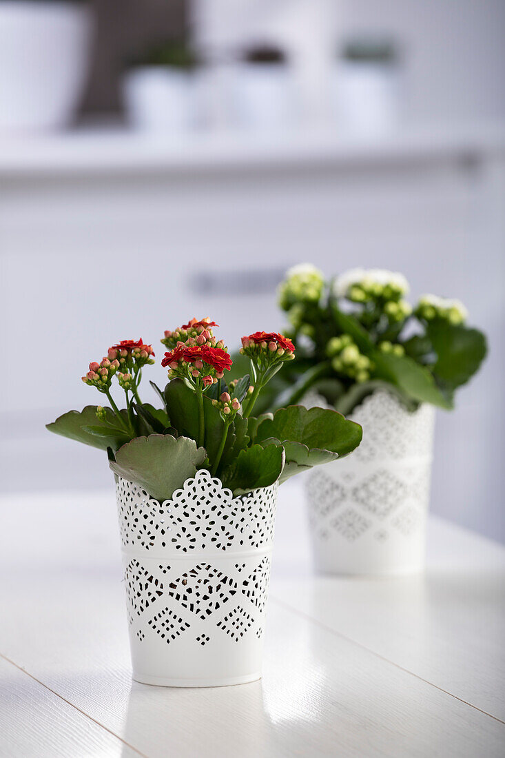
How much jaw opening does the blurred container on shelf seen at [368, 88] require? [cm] About 11.7 centimeters, judging by the image.
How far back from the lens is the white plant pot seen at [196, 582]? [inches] The white plant pot seen at [196, 582] sits about 36.1 inches away.
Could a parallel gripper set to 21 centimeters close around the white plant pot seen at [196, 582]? yes
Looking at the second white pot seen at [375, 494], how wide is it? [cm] Just about 10.1 centimeters.
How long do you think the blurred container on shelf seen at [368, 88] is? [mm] 164 millimeters.
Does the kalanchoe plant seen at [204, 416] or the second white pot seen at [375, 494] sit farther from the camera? That's the second white pot.
